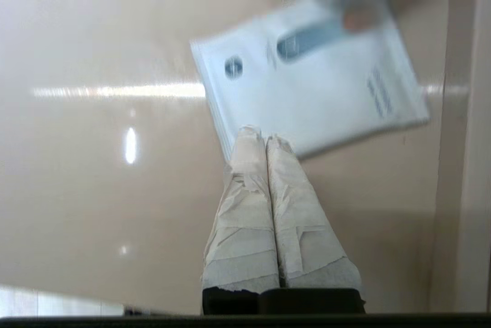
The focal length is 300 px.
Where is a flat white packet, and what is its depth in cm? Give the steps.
Position in the image: (311, 82)
Edges: (210, 107), (405, 47)
Apparent size = √((405 - 210)² + (107 - 47)²) = 204 px
True size ≈ 12.3 cm
Distance from the camera = focal length · true size / apparent size = 300 · 12.3 / 204 = 18.1 cm
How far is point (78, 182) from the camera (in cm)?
23.0
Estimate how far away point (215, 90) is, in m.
0.199
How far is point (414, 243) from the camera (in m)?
0.175
